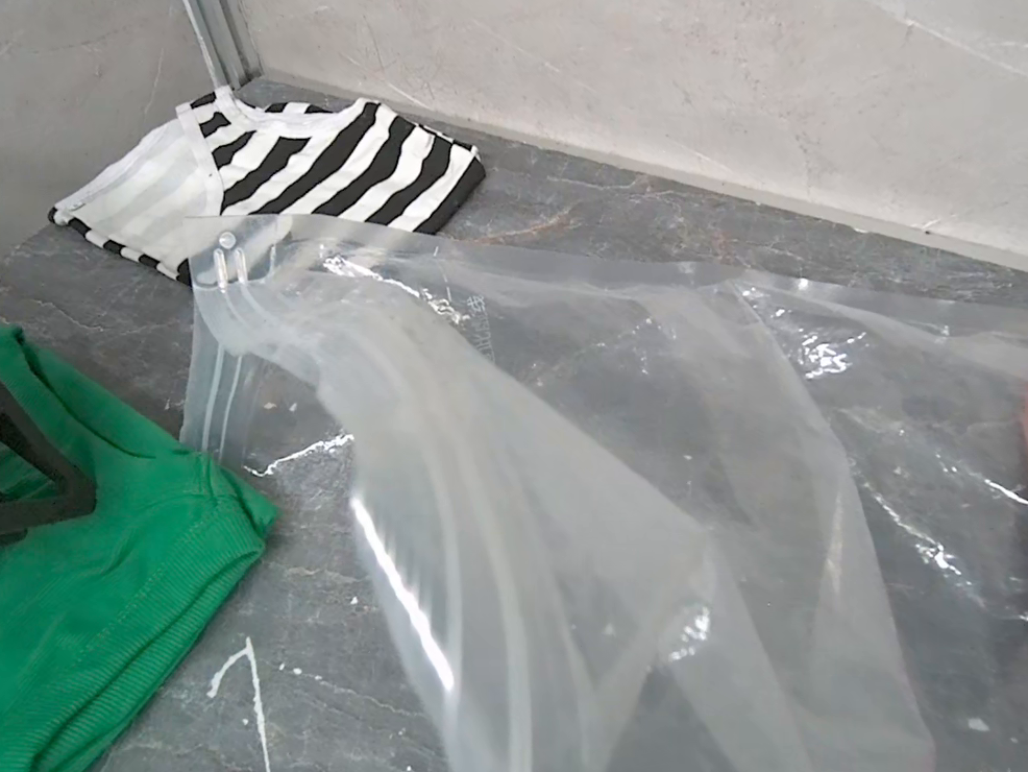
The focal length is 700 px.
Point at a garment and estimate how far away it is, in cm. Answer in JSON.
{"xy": [235, 161], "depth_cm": 50.9}
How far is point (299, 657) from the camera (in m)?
0.289
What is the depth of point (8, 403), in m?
0.282
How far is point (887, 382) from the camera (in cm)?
36.1
